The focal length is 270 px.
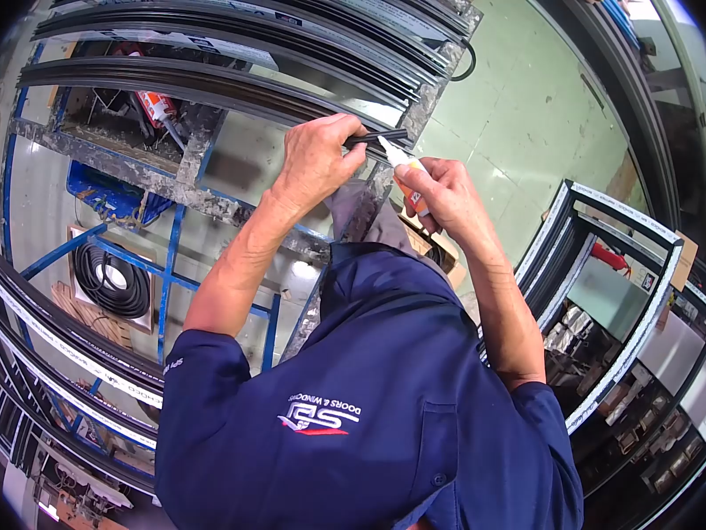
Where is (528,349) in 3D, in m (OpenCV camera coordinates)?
(0.234, 0.112, 0.295)

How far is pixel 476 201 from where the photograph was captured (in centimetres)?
26.9

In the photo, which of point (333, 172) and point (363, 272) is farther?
point (363, 272)

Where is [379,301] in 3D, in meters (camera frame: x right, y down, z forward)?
(0.035, 0.048, 0.358)

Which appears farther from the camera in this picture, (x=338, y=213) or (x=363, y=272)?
(x=338, y=213)

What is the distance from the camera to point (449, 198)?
26.4 cm

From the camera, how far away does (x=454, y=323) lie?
34.1 cm

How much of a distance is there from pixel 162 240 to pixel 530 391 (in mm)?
1556

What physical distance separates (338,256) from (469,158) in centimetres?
115.8

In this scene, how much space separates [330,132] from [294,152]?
4.8 cm

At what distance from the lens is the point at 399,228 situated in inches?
23.75

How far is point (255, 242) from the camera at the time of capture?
290mm

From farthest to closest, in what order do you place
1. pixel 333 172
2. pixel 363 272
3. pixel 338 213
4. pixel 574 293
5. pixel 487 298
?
1. pixel 574 293
2. pixel 338 213
3. pixel 363 272
4. pixel 487 298
5. pixel 333 172

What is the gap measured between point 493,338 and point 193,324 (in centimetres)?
39.0

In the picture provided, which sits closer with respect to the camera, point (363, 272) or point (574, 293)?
point (363, 272)

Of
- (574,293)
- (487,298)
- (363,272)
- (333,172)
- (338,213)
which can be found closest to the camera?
(333,172)

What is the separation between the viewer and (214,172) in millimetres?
1188

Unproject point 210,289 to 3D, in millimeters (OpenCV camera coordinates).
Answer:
(-173, 30, 299)

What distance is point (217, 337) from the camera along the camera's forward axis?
0.299 metres

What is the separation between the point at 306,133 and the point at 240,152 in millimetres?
1050

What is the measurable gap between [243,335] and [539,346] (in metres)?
1.566

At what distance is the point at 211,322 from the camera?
290 mm

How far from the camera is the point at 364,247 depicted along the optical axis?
0.520 metres
